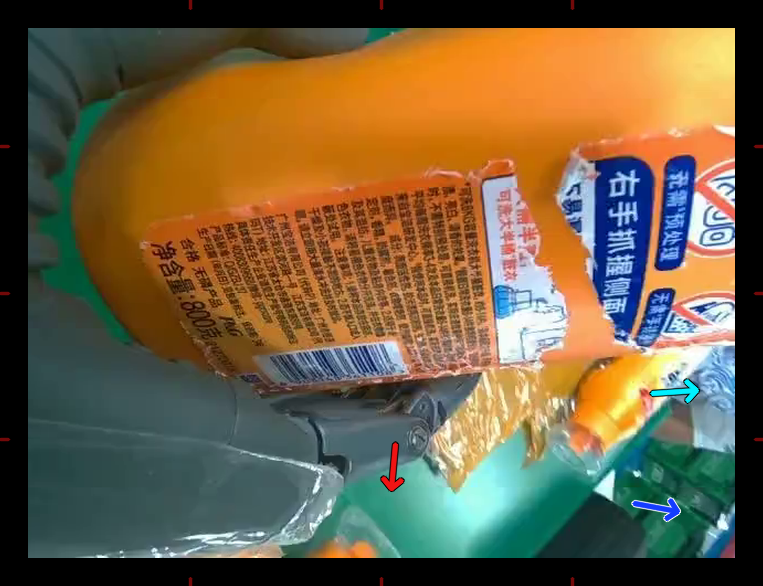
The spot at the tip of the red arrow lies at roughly 0.4 m from the camera.
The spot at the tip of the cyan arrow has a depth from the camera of 1.0 m.
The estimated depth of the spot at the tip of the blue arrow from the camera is 2.4 m.
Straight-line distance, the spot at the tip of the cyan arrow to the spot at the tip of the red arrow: 0.9 m.
